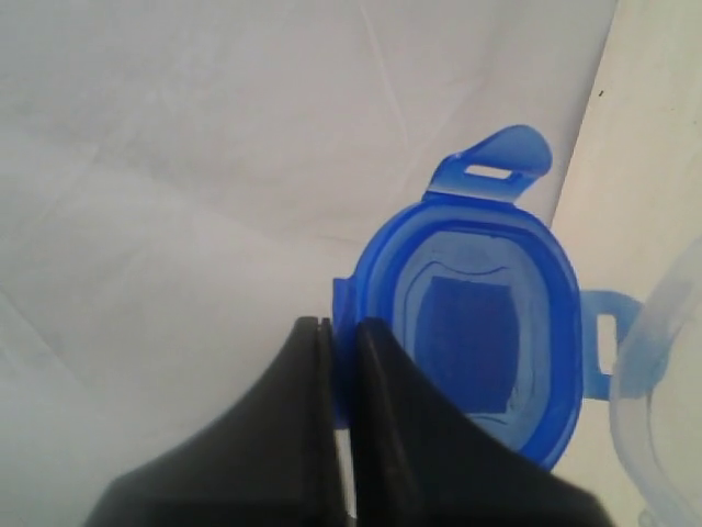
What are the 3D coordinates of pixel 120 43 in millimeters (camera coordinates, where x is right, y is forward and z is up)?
(-215, 512, 184)

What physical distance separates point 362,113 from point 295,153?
0.08 metres

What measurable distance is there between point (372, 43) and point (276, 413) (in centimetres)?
54.0

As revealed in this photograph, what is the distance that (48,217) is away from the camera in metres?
0.47

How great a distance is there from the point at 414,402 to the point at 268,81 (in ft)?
1.62

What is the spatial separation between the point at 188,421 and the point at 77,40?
1.184 ft

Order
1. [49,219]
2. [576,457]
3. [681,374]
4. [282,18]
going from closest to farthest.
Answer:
[681,374], [576,457], [49,219], [282,18]

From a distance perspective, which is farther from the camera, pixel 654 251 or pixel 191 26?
pixel 191 26

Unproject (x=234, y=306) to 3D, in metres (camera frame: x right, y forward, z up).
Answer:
(-0.105, 0.494, -0.062)

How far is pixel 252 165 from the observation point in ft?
1.70

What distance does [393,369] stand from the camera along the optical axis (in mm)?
96

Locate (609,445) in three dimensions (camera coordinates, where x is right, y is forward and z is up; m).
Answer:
(0.177, 0.370, -0.140)

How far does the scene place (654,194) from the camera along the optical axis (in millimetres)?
429

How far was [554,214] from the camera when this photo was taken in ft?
1.86

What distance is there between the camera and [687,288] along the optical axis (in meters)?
0.36

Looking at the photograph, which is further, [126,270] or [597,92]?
[597,92]

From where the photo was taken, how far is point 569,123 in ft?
1.95

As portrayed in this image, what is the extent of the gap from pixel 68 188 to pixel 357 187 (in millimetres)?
262

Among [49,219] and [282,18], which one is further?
[282,18]

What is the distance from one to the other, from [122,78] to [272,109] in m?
0.14

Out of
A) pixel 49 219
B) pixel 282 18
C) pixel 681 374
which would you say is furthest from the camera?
pixel 282 18

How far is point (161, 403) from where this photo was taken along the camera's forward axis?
468mm

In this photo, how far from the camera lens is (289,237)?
51.4 centimetres
